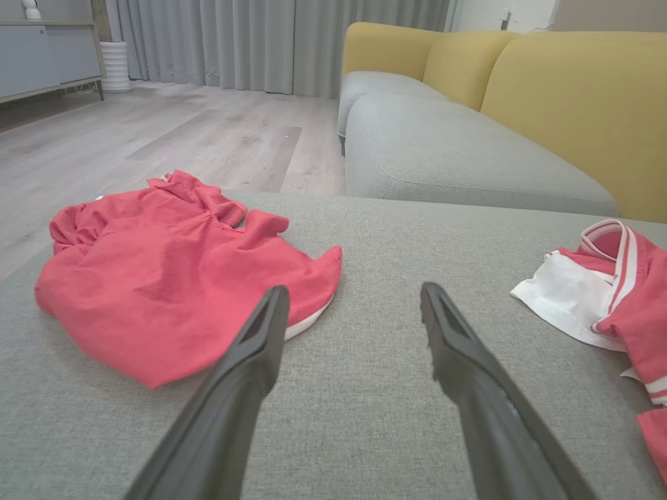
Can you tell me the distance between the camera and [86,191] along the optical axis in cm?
128.9

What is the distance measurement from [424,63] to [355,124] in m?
1.750

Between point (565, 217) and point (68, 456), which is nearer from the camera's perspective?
point (68, 456)

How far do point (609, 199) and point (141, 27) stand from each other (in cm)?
414.2

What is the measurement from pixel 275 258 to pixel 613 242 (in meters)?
0.303

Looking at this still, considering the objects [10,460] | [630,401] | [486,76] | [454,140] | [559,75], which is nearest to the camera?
[10,460]

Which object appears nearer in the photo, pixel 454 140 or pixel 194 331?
pixel 194 331

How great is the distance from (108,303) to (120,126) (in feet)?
7.486

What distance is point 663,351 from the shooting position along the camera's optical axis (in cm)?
19.1

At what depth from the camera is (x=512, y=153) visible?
31.45 inches

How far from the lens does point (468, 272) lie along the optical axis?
1.019 ft

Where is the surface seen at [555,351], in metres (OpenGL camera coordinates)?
(0.163, -0.075, -0.235)

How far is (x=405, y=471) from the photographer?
0.171 m

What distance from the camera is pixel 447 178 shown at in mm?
683

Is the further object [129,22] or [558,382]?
[129,22]

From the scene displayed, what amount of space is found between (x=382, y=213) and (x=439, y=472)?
0.975 feet

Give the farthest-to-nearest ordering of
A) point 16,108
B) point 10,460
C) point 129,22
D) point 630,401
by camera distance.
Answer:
point 129,22
point 16,108
point 630,401
point 10,460

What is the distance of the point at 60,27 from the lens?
6.953 feet

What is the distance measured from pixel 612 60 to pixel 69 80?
114.38 inches

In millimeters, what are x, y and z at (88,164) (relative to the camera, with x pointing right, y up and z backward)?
(-1060, 372, -1517)

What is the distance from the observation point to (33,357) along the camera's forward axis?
0.220 m

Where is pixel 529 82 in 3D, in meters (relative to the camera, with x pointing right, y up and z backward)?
(0.708, 0.610, -1.200)

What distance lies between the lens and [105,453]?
6.79 inches
